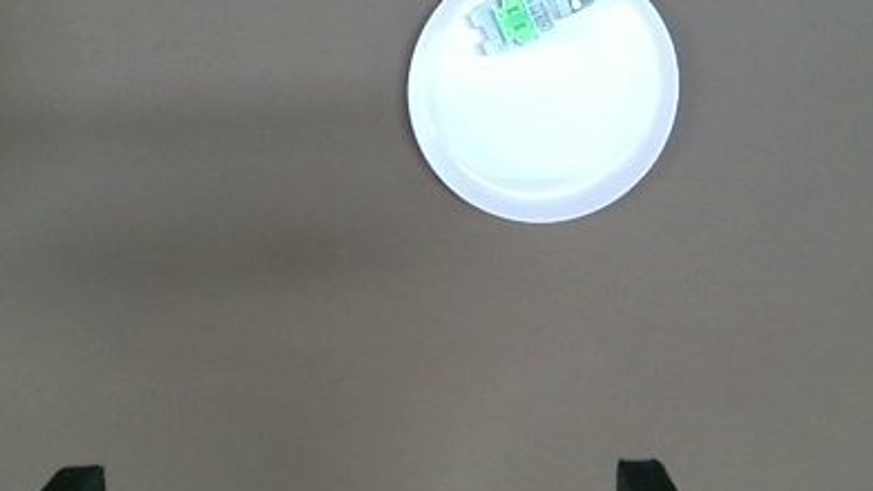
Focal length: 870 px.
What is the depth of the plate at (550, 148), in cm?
59.5
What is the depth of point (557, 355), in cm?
64.5
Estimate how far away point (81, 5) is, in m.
0.59
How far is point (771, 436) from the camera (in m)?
0.66
